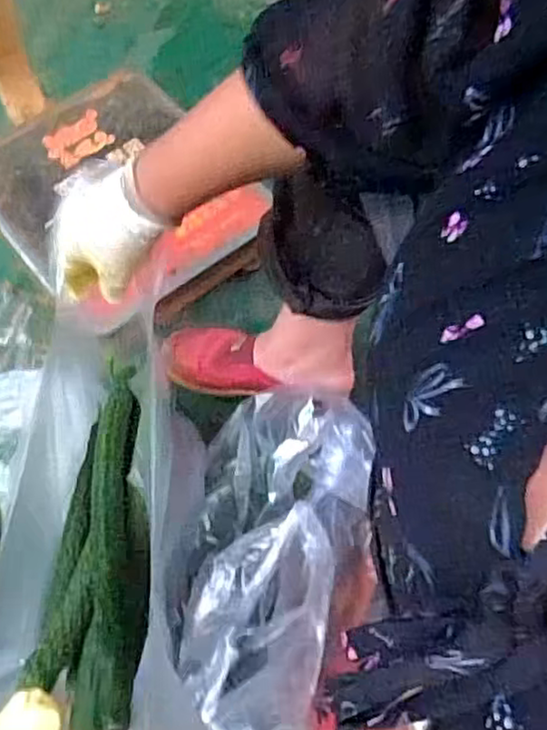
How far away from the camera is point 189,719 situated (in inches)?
20.42

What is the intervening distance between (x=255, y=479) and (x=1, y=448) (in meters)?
0.317

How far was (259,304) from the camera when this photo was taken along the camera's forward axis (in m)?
0.894

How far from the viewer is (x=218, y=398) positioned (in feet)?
2.730

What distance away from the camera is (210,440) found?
693mm

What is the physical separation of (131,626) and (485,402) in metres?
0.428

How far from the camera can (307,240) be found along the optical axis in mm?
582

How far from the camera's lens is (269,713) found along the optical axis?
1.504 feet

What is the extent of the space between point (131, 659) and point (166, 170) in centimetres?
36.5

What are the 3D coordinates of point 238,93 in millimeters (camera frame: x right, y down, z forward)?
(-25, -168, 407)

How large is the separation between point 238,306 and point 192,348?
11.8 centimetres

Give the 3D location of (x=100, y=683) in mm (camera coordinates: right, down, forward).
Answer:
(-131, 235, 479)

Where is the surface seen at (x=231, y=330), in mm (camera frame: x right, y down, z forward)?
(-59, -45, 849)

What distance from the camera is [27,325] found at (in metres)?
0.830

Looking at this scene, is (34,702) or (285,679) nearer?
(34,702)

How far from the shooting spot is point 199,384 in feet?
2.574

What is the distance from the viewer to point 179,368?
0.772 m

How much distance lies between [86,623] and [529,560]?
49.1 centimetres

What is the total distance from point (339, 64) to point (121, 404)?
15.80 inches
